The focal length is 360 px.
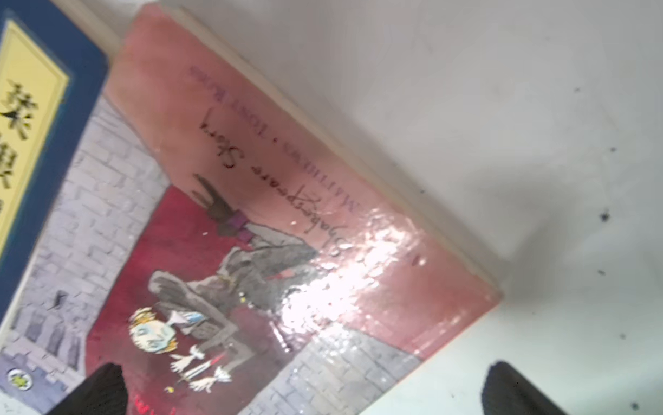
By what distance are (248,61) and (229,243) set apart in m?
0.058

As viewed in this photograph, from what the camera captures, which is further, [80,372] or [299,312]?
[80,372]

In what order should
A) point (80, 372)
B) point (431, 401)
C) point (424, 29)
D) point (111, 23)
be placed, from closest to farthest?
point (424, 29), point (111, 23), point (431, 401), point (80, 372)

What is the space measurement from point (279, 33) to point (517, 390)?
0.339ft

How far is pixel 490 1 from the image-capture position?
0.089 metres

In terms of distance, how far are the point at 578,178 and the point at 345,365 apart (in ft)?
0.310

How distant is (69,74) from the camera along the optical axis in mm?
108

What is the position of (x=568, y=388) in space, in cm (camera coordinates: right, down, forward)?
(7.2, 5.1, 12.3)

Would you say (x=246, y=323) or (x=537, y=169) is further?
(x=246, y=323)

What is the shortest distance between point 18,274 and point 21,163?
0.046 metres

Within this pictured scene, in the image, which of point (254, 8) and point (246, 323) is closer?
point (254, 8)

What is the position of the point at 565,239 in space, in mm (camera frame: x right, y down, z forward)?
(64, 8, 106)

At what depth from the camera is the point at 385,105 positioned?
0.340 feet

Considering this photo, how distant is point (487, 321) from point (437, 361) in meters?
0.022

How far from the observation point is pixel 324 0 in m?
0.097

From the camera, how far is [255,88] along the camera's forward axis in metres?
0.102

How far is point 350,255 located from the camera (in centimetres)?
12.1

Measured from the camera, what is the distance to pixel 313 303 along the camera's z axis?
0.132 metres

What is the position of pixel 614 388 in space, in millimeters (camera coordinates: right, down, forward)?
(82, 49, 119)

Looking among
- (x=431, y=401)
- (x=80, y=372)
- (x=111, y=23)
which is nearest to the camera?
(x=111, y=23)

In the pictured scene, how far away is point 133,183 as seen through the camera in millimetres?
123

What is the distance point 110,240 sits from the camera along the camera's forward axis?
13.4 cm

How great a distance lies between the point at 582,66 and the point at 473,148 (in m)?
0.030
